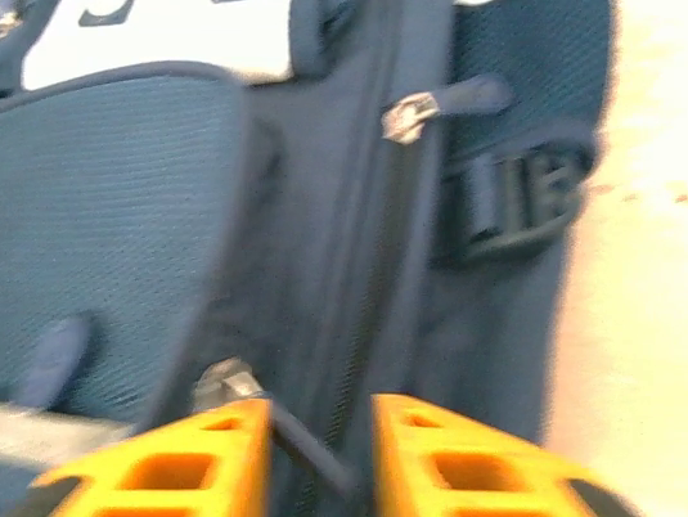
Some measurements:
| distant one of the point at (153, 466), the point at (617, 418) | the point at (617, 418) |
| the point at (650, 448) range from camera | 0.160 m |
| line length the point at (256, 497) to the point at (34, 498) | 0.034 m |
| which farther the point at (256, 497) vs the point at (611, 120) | the point at (611, 120) |
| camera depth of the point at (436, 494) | 0.062 m |
